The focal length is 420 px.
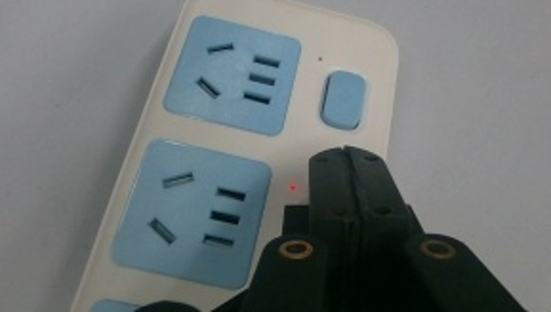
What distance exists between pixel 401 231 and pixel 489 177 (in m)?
0.095

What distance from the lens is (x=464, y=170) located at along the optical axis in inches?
5.96

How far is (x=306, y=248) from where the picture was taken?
0.073 metres

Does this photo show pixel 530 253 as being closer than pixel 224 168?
No

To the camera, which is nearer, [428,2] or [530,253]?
[530,253]

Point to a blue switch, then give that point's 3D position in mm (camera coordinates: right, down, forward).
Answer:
(344, 99), at (21, -17, 125)

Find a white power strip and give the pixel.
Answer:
(187, 147)

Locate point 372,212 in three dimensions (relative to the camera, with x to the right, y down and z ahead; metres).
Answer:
(0.018, 0.011, 0.077)

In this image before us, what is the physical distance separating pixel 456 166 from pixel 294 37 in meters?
0.078

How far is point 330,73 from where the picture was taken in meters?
0.129

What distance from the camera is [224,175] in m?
0.115

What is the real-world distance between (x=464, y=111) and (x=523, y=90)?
0.099ft

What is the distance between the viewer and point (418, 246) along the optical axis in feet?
0.233

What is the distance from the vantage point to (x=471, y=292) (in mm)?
59

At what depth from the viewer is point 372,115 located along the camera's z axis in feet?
0.412

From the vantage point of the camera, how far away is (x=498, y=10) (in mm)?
177

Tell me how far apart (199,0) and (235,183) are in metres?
0.062

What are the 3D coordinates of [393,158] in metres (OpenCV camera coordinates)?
(0.044, 0.001, 0.151)

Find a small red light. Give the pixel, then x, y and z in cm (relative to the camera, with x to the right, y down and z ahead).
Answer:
(294, 187), at (0.6, 0.9, 11.6)

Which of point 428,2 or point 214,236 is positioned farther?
point 428,2
